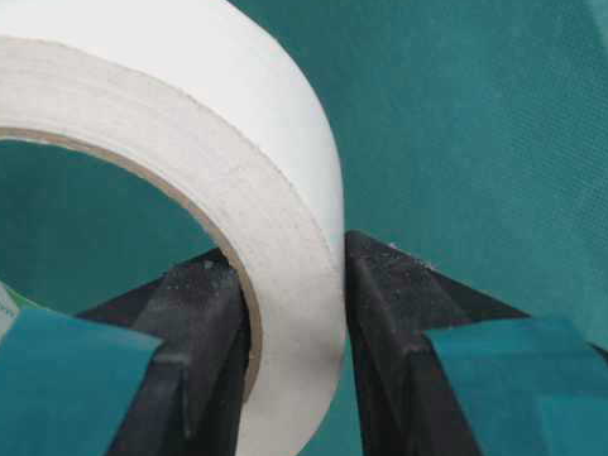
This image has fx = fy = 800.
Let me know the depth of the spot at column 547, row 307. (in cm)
around 23.4 centimeters
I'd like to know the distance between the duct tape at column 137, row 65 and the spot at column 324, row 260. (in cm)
around 4.2 centimeters
